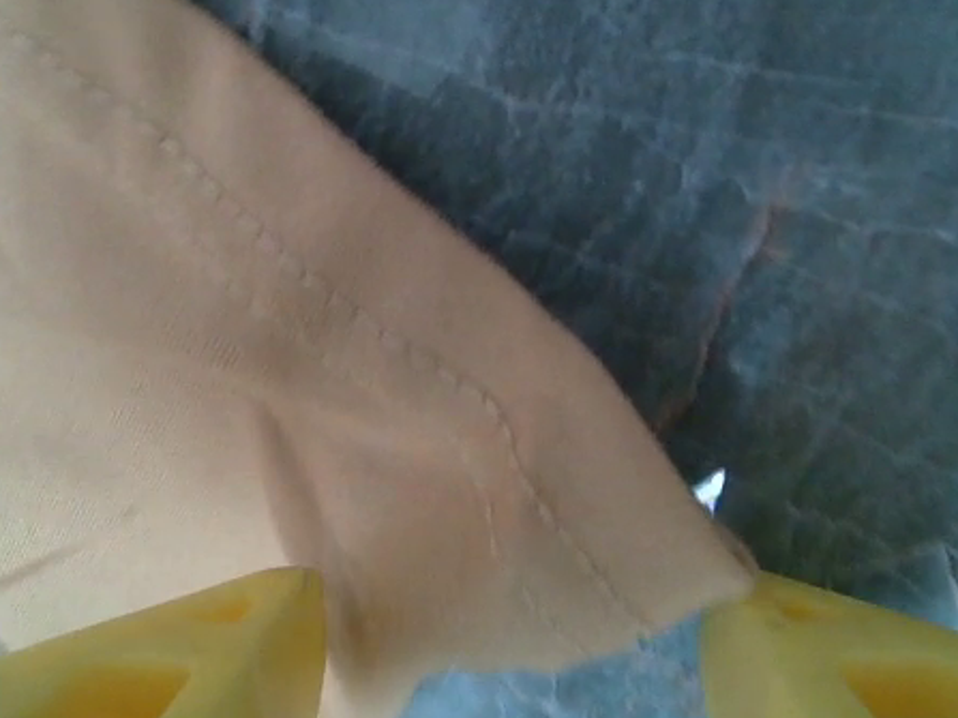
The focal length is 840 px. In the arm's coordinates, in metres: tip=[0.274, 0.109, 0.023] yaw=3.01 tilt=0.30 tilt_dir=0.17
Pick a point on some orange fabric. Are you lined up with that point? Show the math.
Orange fabric: pixel (148, 350)
Where the gripper would land: (511, 603)
Error right in the image: about -0.042 m
Error up in the image: about 0.026 m
Image right, in the arm's axes = (cos(yaw), sin(yaw)) = (cos(3.01), sin(3.01)) = (-0.991, 0.131)
Image up, in the arm's axes = (-sin(yaw), cos(yaw)) = (-0.131, -0.991)
Move = error right * image right + error up * image up = -0.042 * (-0.991, 0.131) + 0.026 * (-0.131, -0.991) = (0.038, -0.031) m
Target = tip + move = (0.274, 0.109) + (0.038, -0.031) = (0.312, 0.078) m
Distance to move = sqrt(0.038^2 + (-0.031)^2) = 0.049 m
Lined up (within 0.02 m)? 0.049 >= 0.02, so no
